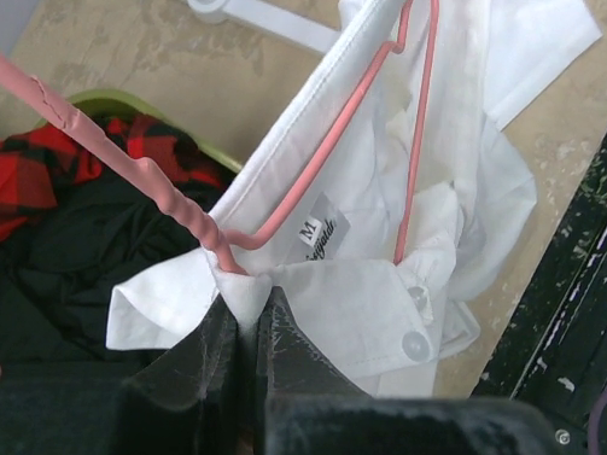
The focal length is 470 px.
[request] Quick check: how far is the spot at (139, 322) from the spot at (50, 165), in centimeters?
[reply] 15.6 cm
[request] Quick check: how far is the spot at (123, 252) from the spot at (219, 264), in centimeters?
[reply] 26.6 cm
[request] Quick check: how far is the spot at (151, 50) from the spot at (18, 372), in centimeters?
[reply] 40.5 cm
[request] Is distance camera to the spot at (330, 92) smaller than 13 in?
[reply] yes
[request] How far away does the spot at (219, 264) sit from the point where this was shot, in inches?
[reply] 4.6 in
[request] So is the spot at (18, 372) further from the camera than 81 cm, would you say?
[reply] no
